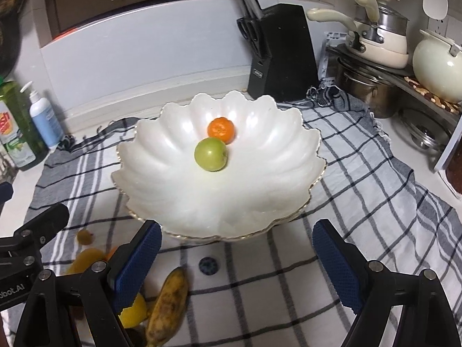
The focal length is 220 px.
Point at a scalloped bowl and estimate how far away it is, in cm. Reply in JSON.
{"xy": [150, 163], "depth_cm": 31.8}
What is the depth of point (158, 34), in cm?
39.8
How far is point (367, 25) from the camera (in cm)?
34.7
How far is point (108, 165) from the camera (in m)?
0.353
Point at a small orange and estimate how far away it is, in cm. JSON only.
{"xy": [220, 131], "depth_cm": 35.5}
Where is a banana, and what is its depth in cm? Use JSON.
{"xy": [168, 302], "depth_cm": 17.1}
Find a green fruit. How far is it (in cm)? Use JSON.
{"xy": [210, 154], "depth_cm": 29.7}
